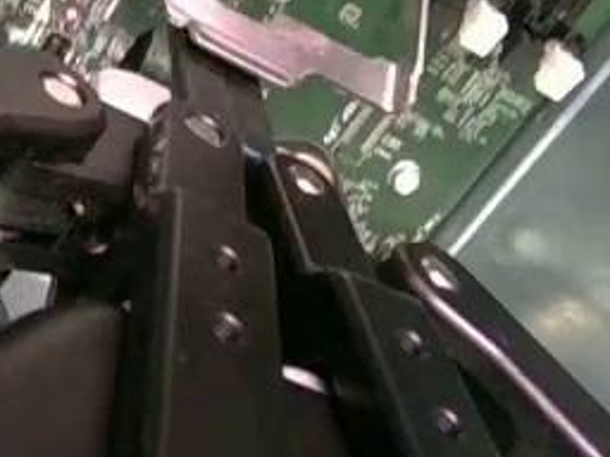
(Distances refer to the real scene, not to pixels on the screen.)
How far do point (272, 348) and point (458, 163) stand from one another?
15.1 cm

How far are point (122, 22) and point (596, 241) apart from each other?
105 millimetres

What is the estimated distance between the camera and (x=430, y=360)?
9.9 cm

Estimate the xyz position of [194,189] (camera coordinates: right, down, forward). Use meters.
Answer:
(-0.013, -0.005, 0.109)

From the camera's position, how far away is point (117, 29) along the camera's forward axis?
0.633ft

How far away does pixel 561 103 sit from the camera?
0.222 m

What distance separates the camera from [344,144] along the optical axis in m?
0.220

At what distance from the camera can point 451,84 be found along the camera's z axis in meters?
0.218

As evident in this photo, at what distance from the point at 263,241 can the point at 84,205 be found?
24 mm

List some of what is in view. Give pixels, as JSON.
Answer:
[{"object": "cpu cover", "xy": [234, 1]}]

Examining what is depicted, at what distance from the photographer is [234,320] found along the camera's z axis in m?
0.087

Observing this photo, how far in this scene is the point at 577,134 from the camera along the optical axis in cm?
21.6

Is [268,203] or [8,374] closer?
[8,374]

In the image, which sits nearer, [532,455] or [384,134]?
[532,455]

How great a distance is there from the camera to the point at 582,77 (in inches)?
7.96

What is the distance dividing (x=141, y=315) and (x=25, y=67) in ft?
0.140

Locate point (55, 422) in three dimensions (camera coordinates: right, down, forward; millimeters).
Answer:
(-19, 15, 73)
